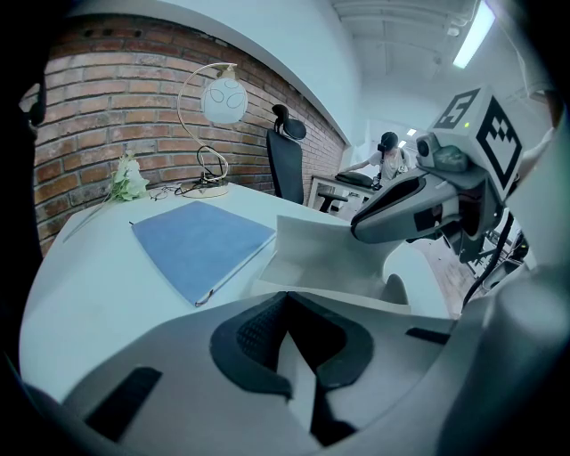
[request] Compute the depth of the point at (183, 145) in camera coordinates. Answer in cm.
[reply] Around 41.9 centimetres
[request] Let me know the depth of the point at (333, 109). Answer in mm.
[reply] Around 1093 millimetres
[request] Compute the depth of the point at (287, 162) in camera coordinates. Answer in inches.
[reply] Around 28.5 inches
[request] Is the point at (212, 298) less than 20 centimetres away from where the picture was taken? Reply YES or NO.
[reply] YES
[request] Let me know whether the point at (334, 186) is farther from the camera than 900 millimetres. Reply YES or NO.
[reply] YES
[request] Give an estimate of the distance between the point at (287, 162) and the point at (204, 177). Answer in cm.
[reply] Around 49.4 centimetres
